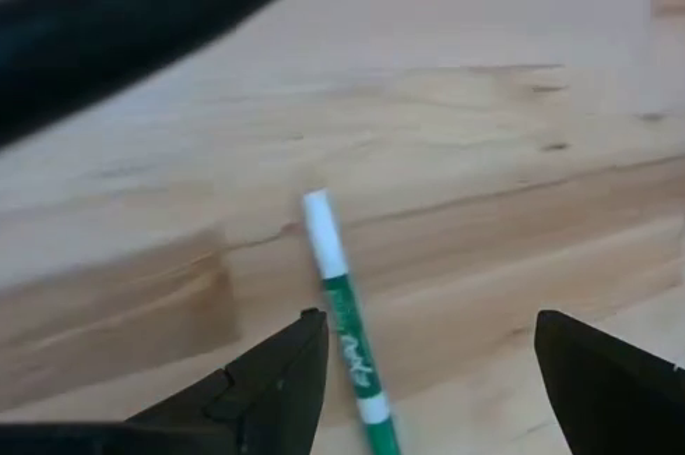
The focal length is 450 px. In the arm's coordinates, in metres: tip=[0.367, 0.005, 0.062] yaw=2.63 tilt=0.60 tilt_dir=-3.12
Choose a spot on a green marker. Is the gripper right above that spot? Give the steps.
Green marker: pixel (347, 339)
Where the gripper would land: (337, 300)
Gap right in the image ≈ 0.005 m
Gap up in the image ≈ -0.015 m
Image right, in the arm's axes = (cos(yaw), sin(yaw)) = (cos(2.63), sin(2.63)) = (-0.872, 0.490)
Image up, in the arm's axes = (-sin(yaw), cos(yaw)) = (-0.490, -0.872)
Move = gap right × image right + gap up × image up = 0.005 × (-0.872, 0.490) + (-0.015) × (-0.490, -0.872) = (0.003, 0.016) m
New position = tip + move = (0.367, 0.005) + (0.003, 0.016) = (0.370, 0.021) m
Distance to move = √(0.003² + 0.016²) = 0.016 m
Lined up (within 0.02 m)? 0.016 < 0.02, so yes
